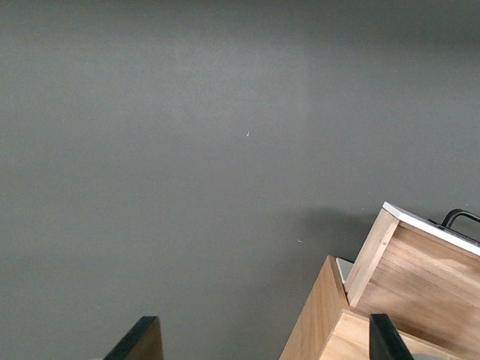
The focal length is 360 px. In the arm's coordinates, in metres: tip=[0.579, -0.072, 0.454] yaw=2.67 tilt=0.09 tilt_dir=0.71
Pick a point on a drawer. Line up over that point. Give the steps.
Drawer: at (452, 282)
Where the gripper would land: (292, 193)
Offset right in the image ≈ 0.233 m
Offset up in the image ≈ -0.115 m
Image right, in the arm's axes = (cos(yaw), sin(yaw)) = (cos(2.67), sin(2.67)) = (-0.891, 0.454)
Image up, in the arm's axes = (-sin(yaw), cos(yaw)) = (-0.454, -0.891)
Move = offset right × image right + offset up × image up = 0.233 × (-0.891, 0.454) + (-0.115) × (-0.454, -0.891) = (-0.155, 0.208) m
New position = tip + move = (0.579, -0.072) + (-0.155, 0.208) = (0.424, 0.136) m
Length of the move = √((-0.155)² + 0.208²) = 0.259 m
Already lined up (within 0.02 m)? 0.259 ≥ 0.02, so no
